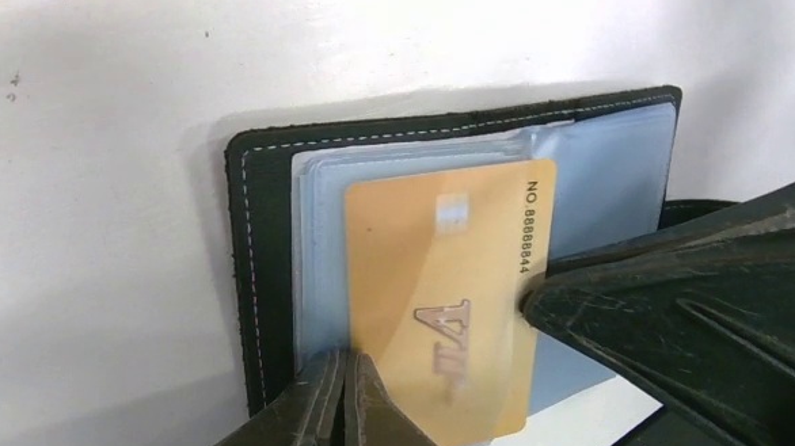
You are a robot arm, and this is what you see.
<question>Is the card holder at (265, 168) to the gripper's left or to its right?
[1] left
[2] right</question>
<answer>1</answer>
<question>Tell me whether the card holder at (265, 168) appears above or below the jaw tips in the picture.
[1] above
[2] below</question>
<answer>1</answer>
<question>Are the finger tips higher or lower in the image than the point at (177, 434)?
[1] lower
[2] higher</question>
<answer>2</answer>
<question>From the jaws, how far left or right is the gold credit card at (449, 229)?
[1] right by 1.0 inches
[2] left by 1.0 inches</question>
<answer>1</answer>
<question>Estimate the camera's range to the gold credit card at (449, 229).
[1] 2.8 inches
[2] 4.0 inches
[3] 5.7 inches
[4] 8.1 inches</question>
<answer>3</answer>
